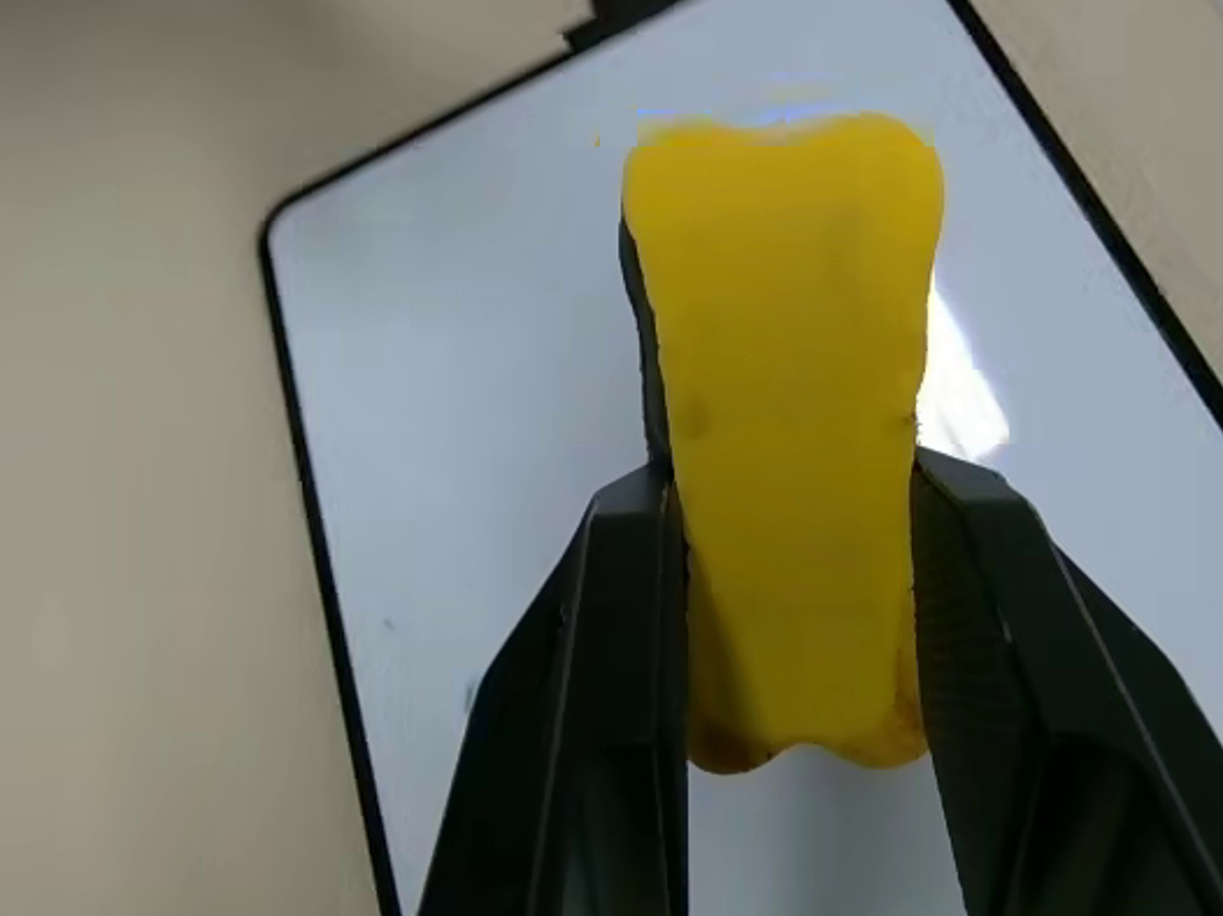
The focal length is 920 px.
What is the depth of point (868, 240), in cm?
8.9
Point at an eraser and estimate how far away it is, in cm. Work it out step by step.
Position in the image: (782, 410)
Edge pixels: (780, 123), (796, 744)
Apparent span = √((796 - 780)² + (744 - 123)²) = 621 px
Physical span ≈ 6.0 cm
Depth = focal length × physical span / apparent span = 920 × 6.0 / 621 = 8.9 cm
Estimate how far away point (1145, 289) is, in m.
0.177
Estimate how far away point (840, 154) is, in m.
0.089
